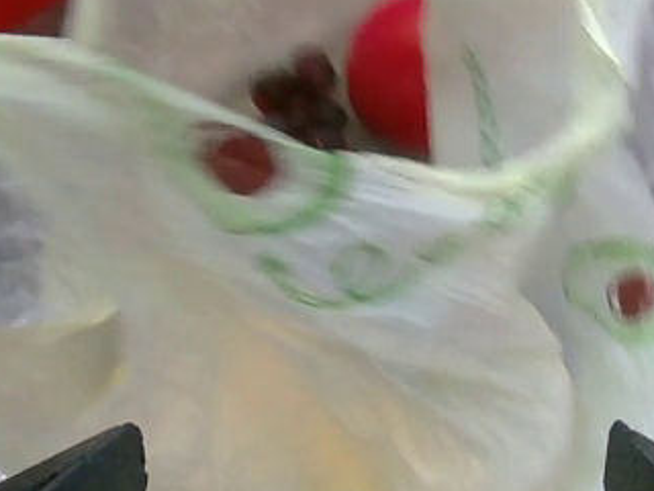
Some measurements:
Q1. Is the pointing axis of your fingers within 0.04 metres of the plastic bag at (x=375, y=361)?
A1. nope

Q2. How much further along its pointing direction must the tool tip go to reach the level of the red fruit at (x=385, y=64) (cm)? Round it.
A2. 26

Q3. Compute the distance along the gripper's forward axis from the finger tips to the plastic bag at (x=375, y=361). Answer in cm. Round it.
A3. 8

